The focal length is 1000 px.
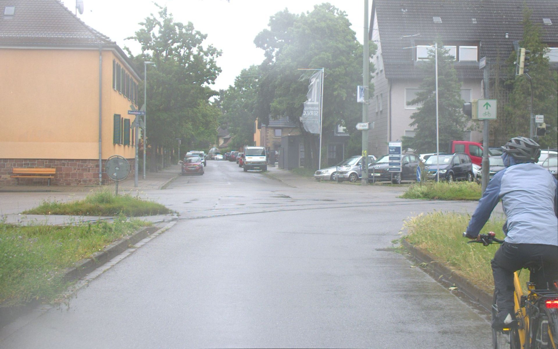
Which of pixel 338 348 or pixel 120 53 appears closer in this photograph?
pixel 338 348

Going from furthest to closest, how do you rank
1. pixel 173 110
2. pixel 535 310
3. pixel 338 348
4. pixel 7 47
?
1. pixel 173 110
2. pixel 7 47
3. pixel 338 348
4. pixel 535 310

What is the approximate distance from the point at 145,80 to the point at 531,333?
60.6m

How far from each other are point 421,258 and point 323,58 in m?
49.1

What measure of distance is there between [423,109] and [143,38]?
22.2 m

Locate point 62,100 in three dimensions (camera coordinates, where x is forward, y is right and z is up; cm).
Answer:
(4798, -1034, 336)

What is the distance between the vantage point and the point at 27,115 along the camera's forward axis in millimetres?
47854

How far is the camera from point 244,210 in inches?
1061

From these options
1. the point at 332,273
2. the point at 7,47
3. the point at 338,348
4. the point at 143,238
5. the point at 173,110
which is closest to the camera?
the point at 338,348

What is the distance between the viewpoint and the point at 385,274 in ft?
44.3

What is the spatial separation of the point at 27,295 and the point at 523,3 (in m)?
70.2

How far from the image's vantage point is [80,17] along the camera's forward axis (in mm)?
49210

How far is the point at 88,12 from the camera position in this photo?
171 feet

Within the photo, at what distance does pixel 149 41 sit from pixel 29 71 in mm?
28363

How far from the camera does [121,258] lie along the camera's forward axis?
14.5 meters

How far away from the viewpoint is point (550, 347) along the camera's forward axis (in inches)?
217

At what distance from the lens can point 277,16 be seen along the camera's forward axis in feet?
234

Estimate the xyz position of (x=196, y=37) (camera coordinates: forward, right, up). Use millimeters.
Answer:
(71050, -5786, 9442)

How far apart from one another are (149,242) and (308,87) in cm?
4961

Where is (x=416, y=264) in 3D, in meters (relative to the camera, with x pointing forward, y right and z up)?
(15.08, 2.11, -1.41)

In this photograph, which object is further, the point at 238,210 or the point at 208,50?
the point at 208,50

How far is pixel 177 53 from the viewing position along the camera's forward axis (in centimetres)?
7467

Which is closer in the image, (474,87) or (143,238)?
(143,238)
